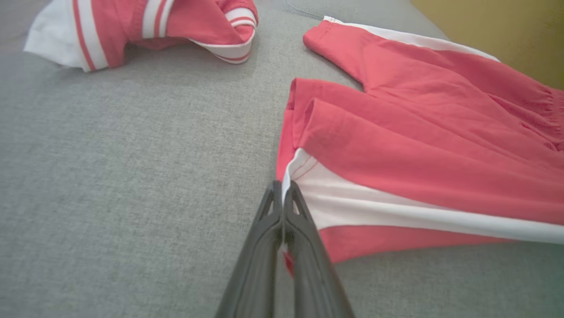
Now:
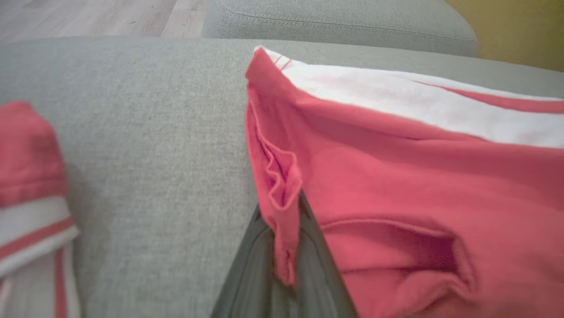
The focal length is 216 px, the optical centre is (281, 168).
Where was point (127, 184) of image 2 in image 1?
[268, 33]
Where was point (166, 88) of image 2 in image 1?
[275, 17]
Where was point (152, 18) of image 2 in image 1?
hidden
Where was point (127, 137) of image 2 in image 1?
[264, 24]
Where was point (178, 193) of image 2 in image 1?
[288, 40]
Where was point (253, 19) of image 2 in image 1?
[307, 14]
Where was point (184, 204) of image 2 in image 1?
[290, 42]
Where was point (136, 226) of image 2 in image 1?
[275, 42]
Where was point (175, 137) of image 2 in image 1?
[283, 29]
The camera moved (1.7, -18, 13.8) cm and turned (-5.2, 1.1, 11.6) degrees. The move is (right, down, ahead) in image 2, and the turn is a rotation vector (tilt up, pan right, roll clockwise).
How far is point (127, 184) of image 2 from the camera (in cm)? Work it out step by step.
Match in image 1: (268, 33)
Lens distortion: small
Corrected for the turn = (268, 33) rotated by (5.2, -1.1, -11.6) degrees = (232, 10)
Shift in y = 10 - 184 = -174 px
Pixels from centre = 10 - 168 = -158 px
Depth = (focal length * move down - pixels from centre * move ahead) / shift = (216 * (-18) - (-158) * 13.8) / (-174) = (-3888 - (-2180.4)) / (-174) = -1707.6 / (-174) = 9.8 cm
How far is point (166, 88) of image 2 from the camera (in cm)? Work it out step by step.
Match in image 1: (275, 17)
Lens distortion: small
Corrected for the turn = (275, 17) rotated by (5.2, -1.1, -11.6) degrees = (236, -9)
Shift in y = -9 - 88 = -97 px
Pixels from centre = -9 - 168 = -177 px
Depth = (focal length * move down - pixels from centre * move ahead) / shift = (216 * (-18) - (-177) * 13.8) / (-97) = (-3888 - (-2442.6)) / (-97) = -1445.4 / (-97) = 14.9 cm
